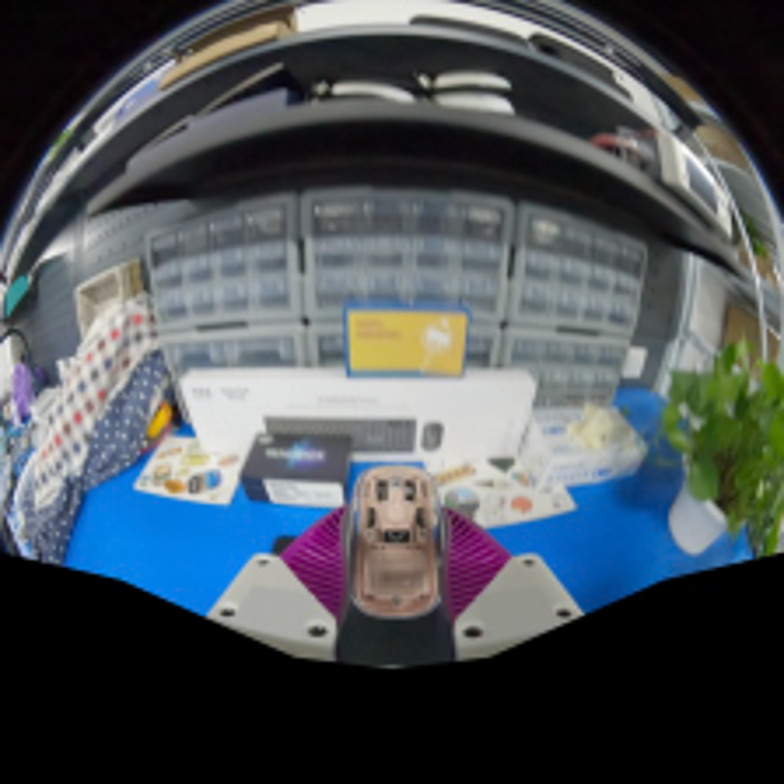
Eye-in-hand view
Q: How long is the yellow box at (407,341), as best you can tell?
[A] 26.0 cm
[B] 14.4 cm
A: B
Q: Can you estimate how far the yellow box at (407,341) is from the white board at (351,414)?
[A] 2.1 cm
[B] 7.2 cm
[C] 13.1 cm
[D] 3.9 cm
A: C
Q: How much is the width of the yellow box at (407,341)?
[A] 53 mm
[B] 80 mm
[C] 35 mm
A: B
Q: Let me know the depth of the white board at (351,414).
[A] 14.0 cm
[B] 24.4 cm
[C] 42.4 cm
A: C
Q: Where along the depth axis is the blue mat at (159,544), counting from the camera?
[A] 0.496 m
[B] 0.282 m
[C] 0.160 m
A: B
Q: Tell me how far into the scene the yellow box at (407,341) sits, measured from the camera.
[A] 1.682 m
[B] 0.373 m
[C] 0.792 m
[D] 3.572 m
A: B
